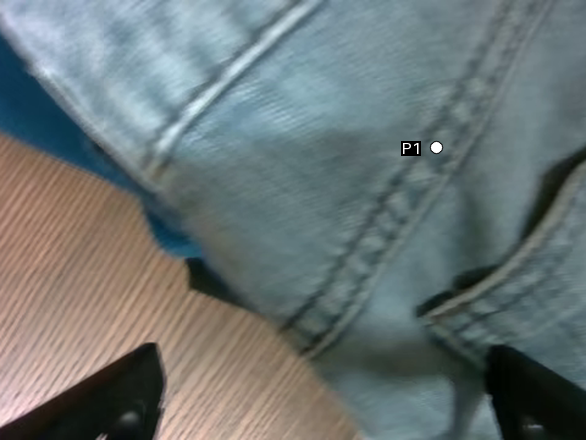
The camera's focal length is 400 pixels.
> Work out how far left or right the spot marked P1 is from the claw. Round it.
0.02 m right.
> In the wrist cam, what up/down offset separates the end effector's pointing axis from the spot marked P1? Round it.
0.05 m up.
